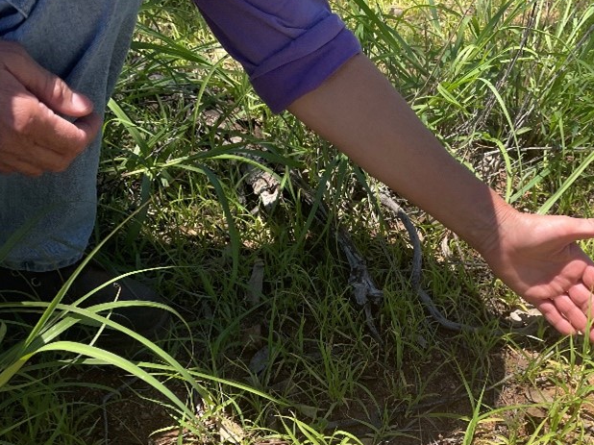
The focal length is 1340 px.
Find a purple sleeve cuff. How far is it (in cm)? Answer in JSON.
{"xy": [304, 66], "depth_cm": 148.9}
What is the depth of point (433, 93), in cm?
191.2
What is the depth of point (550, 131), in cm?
190.8
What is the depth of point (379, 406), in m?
1.632
